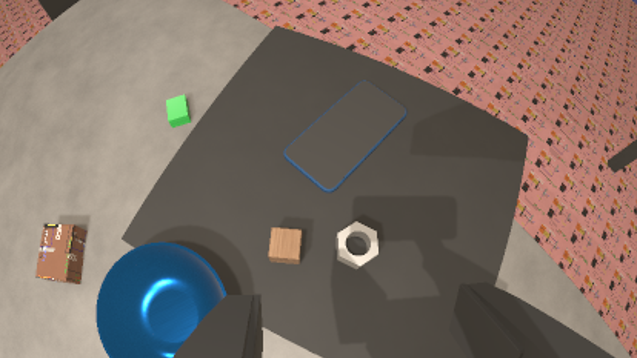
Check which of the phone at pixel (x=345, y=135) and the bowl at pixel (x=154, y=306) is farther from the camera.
The phone, it's more distant.
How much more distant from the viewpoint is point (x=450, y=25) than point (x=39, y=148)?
Point (x=450, y=25) sits 1257 millimetres further back.
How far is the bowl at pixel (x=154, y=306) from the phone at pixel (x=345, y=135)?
Just about 277 millimetres.
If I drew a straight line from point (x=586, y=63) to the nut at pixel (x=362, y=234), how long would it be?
Roughly 2311 millimetres.
